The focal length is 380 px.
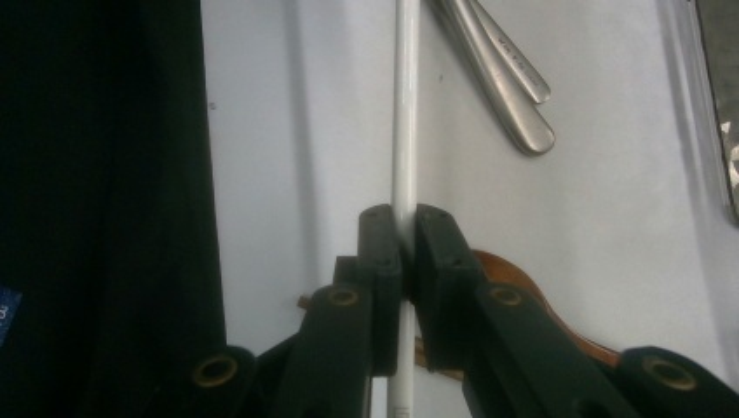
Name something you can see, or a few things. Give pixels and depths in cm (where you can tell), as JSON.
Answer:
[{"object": "white rod", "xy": [405, 105]}, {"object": "brown wooden utensil", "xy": [497, 267], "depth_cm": 15.9}]

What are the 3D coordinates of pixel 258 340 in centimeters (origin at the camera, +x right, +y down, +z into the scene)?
(-4.4, 5.2, 15.1)

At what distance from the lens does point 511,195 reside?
17.9cm

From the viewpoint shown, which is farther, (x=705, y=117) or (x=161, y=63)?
(x=705, y=117)

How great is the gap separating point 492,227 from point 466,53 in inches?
3.27

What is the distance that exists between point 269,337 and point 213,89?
103 mm

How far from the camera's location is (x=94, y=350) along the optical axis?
0.177 metres

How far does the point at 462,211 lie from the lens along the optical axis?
0.569 feet

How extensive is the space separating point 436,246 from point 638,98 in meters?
0.189

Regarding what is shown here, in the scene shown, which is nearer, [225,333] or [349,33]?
[225,333]

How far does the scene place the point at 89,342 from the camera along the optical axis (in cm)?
17.6

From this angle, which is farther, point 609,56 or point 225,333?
point 609,56

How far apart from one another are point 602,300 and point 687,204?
75mm

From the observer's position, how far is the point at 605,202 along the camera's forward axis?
190 millimetres

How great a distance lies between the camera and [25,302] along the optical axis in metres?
0.160

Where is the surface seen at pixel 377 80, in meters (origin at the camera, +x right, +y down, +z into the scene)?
(0.004, -0.058, 0.171)

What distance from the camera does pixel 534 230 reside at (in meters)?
0.180

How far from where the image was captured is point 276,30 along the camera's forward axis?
0.163m
